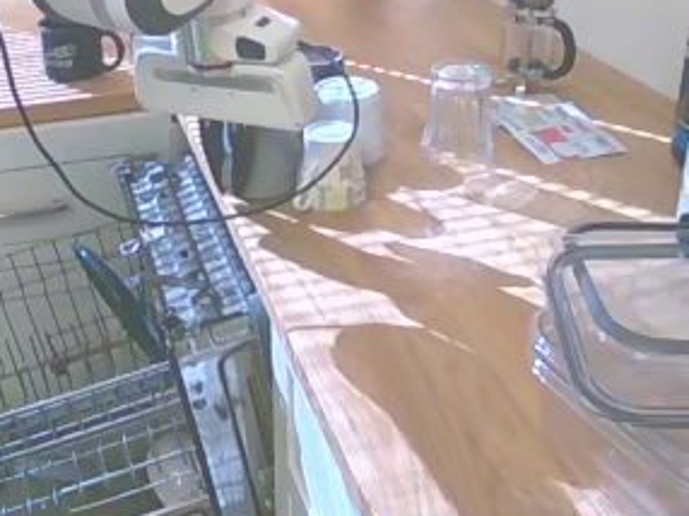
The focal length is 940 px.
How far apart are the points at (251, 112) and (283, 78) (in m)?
0.063
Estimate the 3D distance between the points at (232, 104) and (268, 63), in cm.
7.5
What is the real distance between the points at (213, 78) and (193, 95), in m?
0.033
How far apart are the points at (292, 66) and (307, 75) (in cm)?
2.5
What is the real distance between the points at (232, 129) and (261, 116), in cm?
4.8
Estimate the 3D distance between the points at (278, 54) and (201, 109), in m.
0.127
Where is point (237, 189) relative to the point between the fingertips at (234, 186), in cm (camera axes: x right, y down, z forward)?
0.2, 0.2, -1.5
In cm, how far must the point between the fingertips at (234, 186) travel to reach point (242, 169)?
3.2
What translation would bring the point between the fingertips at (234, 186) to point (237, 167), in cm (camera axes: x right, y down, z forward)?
0.2, -2.3, -3.0
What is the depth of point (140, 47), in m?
0.992
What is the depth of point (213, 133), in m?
1.003
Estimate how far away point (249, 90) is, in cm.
94.3
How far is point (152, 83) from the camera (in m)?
1.004
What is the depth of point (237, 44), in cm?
90.4
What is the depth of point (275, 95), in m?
0.929
